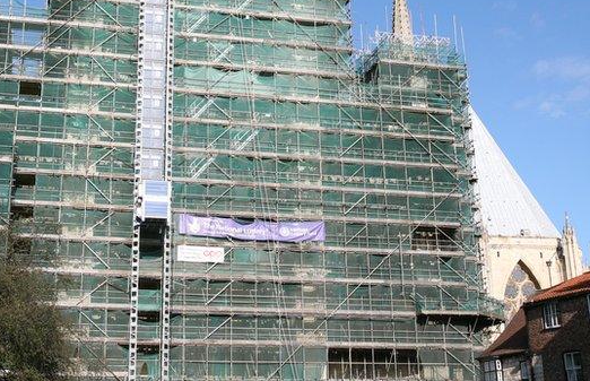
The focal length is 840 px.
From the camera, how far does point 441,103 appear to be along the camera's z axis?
5167 cm

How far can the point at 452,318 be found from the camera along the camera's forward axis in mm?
48137

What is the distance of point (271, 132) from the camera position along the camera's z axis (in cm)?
4808

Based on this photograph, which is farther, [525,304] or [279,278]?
[279,278]

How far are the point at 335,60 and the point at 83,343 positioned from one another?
22066mm

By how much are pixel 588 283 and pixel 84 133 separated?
87.3 feet

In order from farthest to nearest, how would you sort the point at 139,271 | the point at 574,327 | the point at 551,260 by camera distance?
the point at 551,260 > the point at 139,271 > the point at 574,327

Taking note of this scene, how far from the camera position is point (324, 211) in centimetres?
4738

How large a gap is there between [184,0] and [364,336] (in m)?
21.8

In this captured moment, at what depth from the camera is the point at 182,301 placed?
4340 centimetres

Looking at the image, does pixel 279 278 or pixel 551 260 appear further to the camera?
pixel 551 260

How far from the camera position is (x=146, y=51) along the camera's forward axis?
47.8 metres

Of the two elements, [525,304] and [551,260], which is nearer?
[525,304]

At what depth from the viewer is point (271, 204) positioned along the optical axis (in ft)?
153

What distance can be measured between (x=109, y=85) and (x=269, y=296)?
48.2ft

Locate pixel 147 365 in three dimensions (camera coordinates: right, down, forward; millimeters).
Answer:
(-7670, 9096, 43515)

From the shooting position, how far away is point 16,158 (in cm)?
4385

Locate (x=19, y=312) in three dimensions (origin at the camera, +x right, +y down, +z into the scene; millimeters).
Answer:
(-9784, 4351, 29350)

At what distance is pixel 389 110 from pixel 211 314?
53.0 ft

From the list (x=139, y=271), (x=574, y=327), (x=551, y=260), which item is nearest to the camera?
(x=574, y=327)

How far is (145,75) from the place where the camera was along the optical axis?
156ft

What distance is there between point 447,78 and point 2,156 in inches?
1063

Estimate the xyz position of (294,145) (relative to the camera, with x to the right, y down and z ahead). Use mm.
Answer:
(-51, -2595, 48123)
